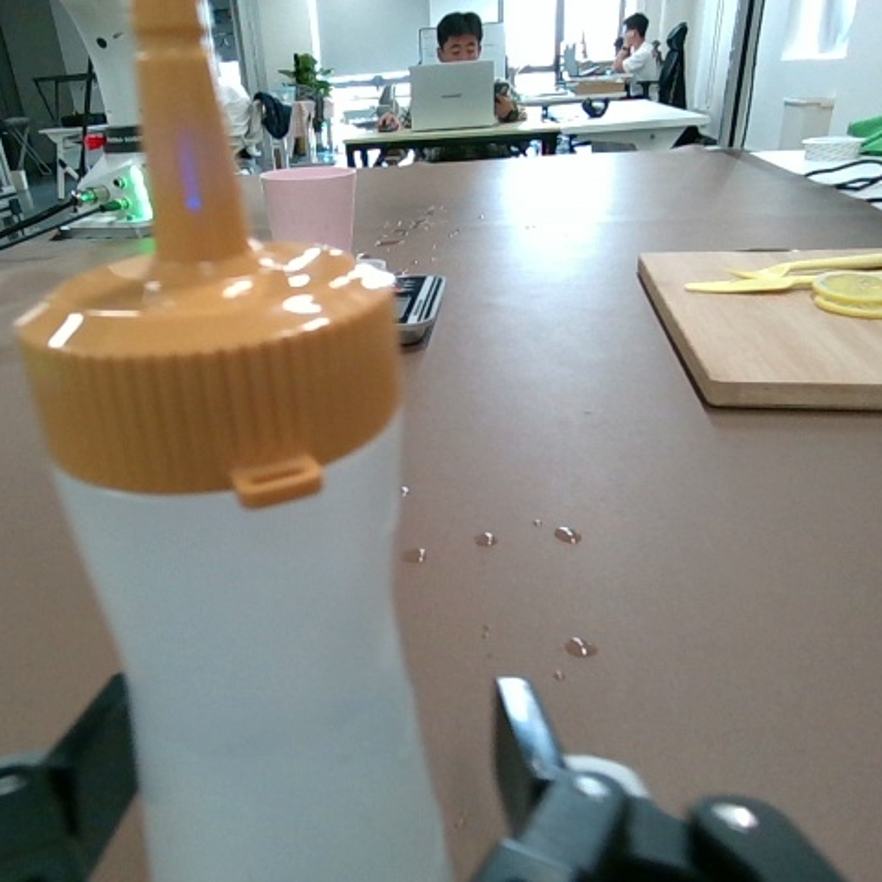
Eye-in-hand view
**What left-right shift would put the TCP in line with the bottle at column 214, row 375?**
Estimate: 8 mm to the left.

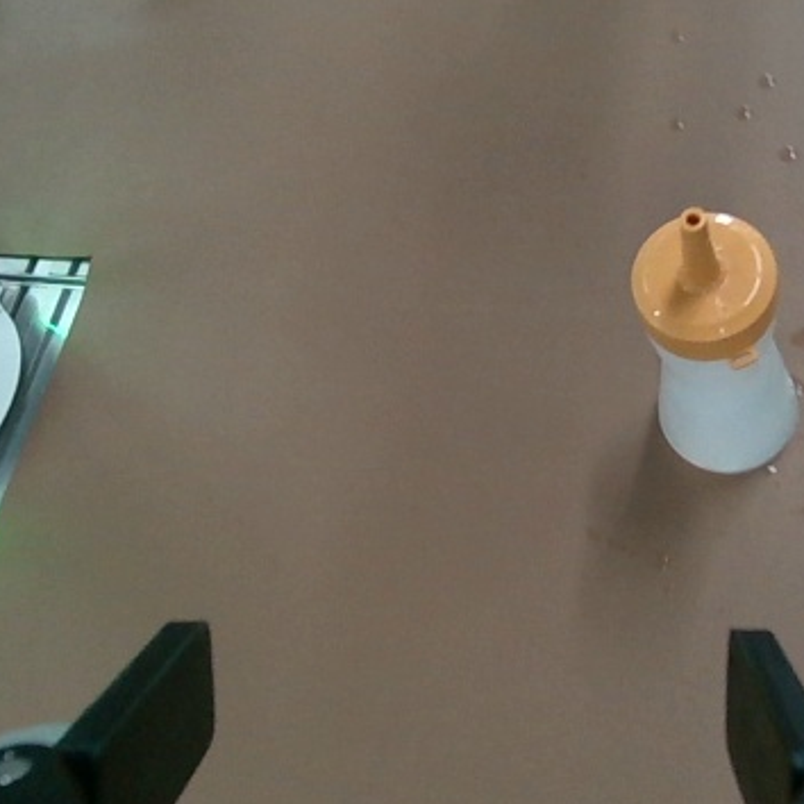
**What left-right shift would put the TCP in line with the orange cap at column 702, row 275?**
Estimate: 72 mm to the right.

